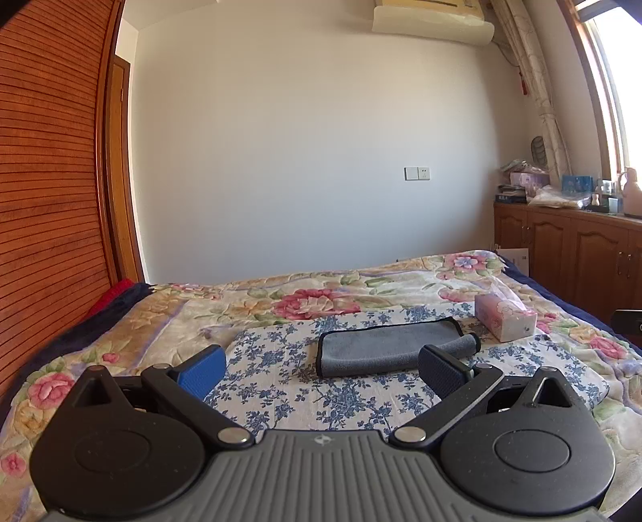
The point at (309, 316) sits 82 cm from the camera.
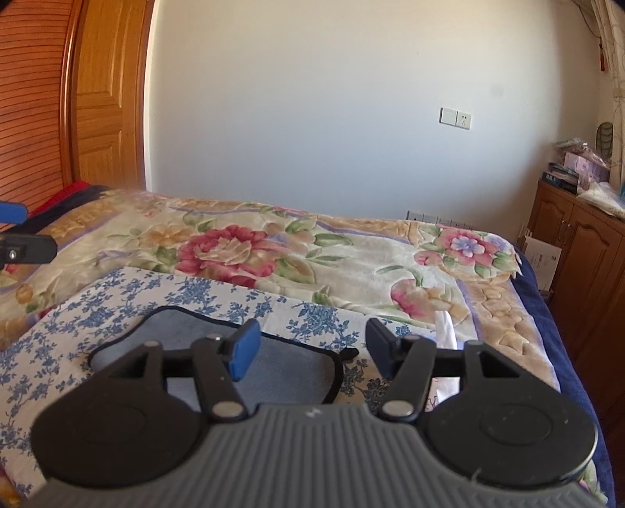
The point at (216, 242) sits 71 cm from the camera.
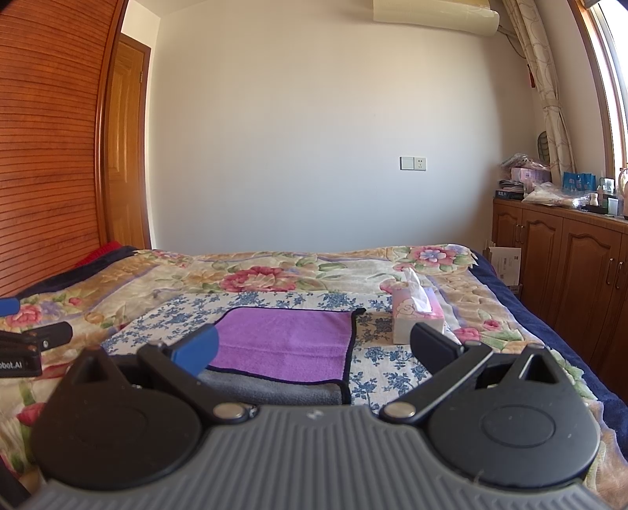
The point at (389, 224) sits 183 cm from the camera.
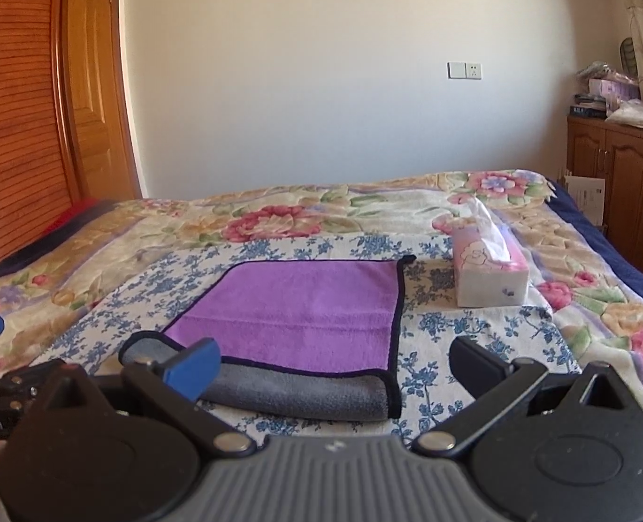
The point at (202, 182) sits 194 cm from the camera.
